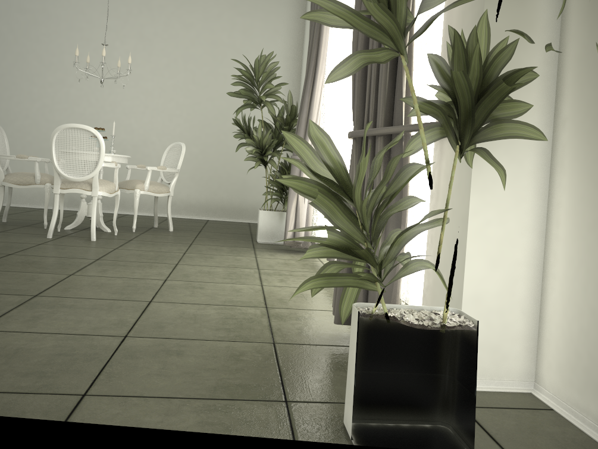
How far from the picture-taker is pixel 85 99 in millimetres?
7774

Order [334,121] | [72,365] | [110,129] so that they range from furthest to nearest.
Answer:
[110,129], [334,121], [72,365]

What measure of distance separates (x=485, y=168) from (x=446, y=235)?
33cm

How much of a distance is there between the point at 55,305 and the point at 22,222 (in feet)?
12.5

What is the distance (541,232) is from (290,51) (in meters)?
6.77

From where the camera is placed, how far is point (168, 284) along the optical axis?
3.28 meters

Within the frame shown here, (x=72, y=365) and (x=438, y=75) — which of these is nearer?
(x=438, y=75)

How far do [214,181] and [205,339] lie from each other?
6.00 m

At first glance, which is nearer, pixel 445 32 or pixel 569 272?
pixel 569 272

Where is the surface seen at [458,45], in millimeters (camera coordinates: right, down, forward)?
(488, -546, 1565)

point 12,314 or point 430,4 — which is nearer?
point 430,4

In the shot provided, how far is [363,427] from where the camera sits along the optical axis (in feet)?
5.21

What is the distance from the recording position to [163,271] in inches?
146

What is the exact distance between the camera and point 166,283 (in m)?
3.31

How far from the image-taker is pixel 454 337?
161cm

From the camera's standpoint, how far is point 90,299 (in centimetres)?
279

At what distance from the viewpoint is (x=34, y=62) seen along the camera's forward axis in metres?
7.65

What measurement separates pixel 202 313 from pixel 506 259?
4.86ft

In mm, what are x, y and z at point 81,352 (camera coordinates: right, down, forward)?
(-812, 473, 2008)

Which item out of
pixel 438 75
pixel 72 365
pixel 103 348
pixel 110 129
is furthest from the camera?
pixel 110 129

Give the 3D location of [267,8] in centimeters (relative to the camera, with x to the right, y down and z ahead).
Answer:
(-49, -337, 795)

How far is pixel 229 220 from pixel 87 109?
2715 millimetres

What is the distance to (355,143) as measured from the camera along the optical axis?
7.76ft
